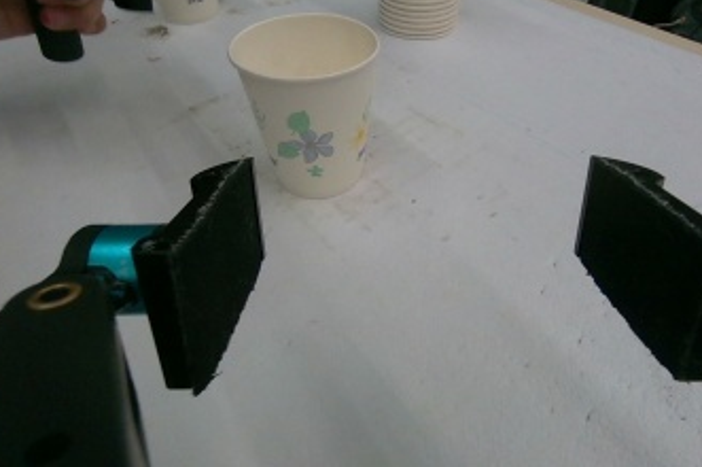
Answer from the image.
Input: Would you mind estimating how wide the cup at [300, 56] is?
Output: Around 0.062 metres, I'd say.
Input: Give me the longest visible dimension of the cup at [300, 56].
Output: 0.094 metres, roughly.
